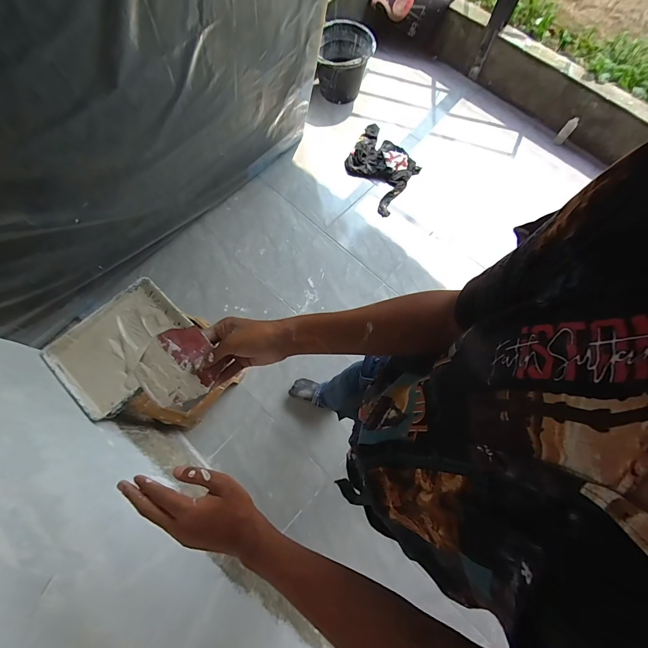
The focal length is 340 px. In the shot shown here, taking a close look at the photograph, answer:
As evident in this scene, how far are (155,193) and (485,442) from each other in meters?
1.361

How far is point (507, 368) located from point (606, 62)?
2.207m

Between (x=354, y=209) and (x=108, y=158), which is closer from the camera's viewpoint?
(x=108, y=158)

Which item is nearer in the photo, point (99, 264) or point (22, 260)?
point (22, 260)

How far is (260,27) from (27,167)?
78.4cm

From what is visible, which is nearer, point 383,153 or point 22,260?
point 22,260

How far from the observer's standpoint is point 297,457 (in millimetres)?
1372

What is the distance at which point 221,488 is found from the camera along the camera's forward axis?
39.9 cm

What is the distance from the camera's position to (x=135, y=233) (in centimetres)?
132.9

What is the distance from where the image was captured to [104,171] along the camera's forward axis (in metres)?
0.999

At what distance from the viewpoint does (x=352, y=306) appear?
5.096 feet

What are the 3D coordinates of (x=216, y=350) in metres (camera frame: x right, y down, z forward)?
(-0.140, 0.034, 0.439)

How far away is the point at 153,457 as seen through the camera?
1013 mm

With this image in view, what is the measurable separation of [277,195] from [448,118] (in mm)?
1032

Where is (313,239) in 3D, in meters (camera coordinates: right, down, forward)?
(-0.050, -0.410, 1.619)

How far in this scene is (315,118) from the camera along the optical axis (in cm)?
171.5

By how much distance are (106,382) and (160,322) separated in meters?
0.218

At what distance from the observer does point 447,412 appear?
32.0cm

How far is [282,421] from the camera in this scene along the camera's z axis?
4.585 feet

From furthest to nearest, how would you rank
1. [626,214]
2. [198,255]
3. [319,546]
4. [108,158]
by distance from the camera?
[198,255], [319,546], [108,158], [626,214]

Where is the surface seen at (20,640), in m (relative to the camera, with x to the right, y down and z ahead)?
(-0.346, 0.361, 0.391)

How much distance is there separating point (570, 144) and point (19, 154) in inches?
85.23

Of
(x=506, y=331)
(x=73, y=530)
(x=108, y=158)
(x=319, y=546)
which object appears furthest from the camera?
(x=319, y=546)
